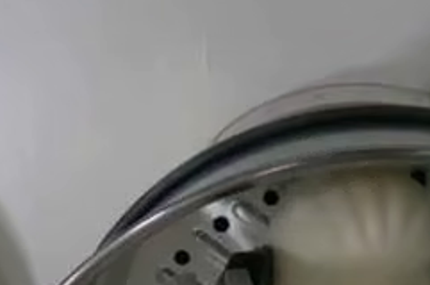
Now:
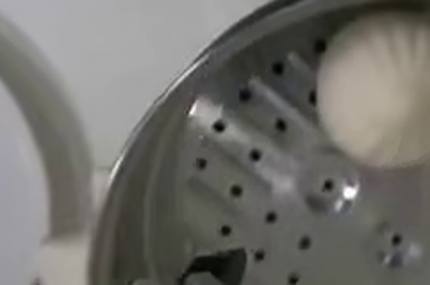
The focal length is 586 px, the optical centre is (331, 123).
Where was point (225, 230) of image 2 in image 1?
out of view
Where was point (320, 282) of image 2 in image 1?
out of view
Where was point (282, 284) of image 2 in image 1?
out of view
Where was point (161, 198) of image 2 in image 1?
out of view
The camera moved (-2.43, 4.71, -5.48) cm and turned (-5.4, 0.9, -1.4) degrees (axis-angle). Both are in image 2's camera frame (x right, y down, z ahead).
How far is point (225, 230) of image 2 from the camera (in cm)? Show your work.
Same point in image 1: out of view, so can't triangulate
Estimated depth ≈ 33.1 cm
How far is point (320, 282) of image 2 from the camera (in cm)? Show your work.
Same point in image 1: out of view, so can't triangulate
Estimated depth ≈ 34.2 cm
